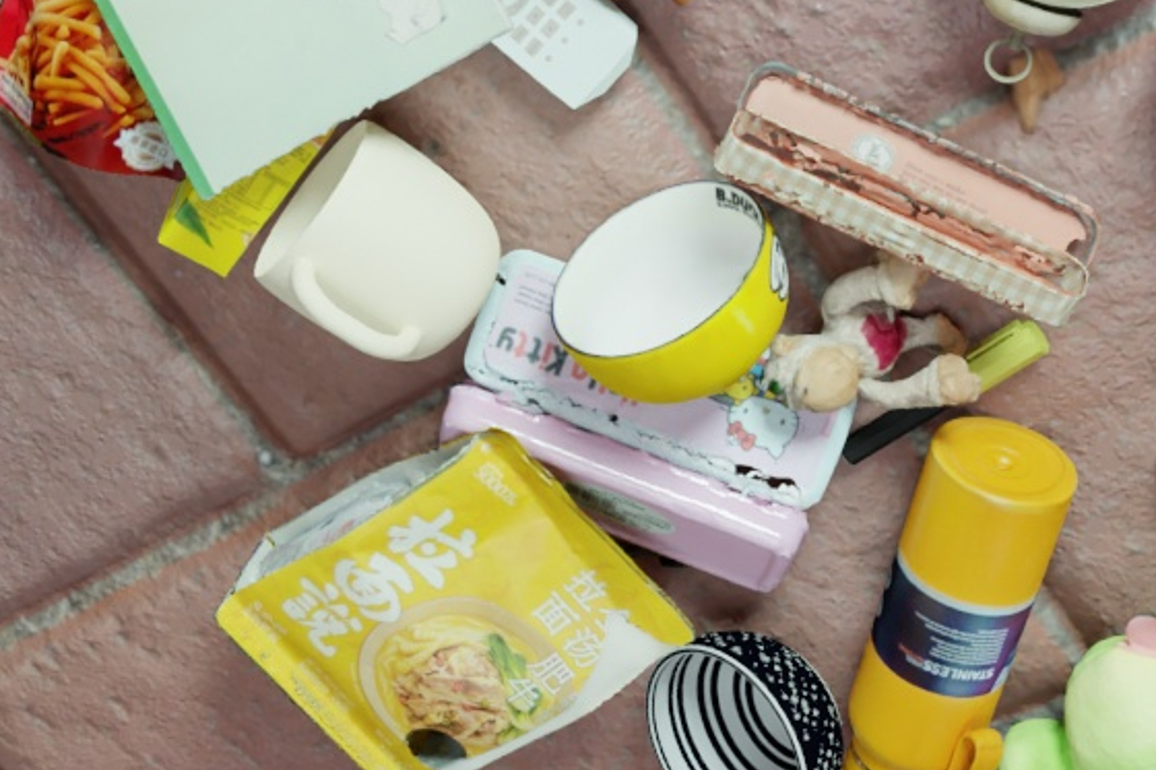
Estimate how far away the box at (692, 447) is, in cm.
98.3
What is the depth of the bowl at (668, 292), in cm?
92.3
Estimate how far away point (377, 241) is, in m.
0.89
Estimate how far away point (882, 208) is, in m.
0.87
